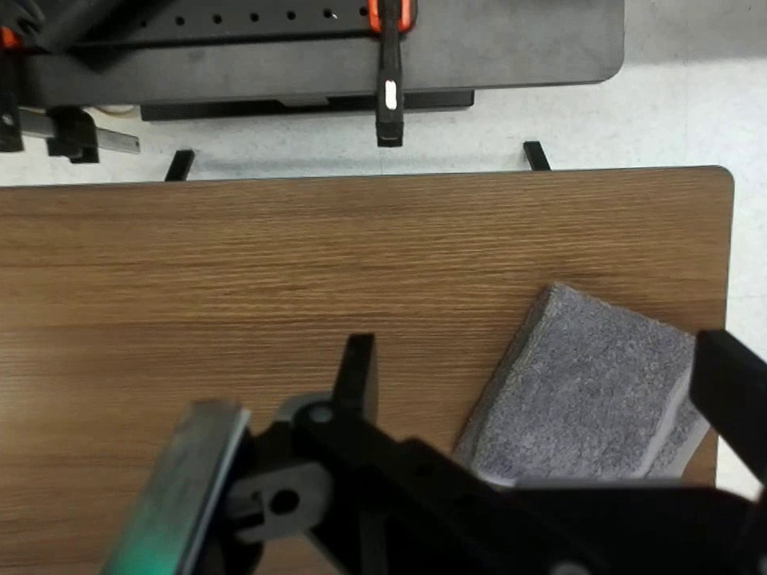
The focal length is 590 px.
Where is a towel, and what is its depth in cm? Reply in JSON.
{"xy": [590, 392], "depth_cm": 48.9}
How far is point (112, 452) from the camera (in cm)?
48.9
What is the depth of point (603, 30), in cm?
46.0
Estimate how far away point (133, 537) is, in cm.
8.3
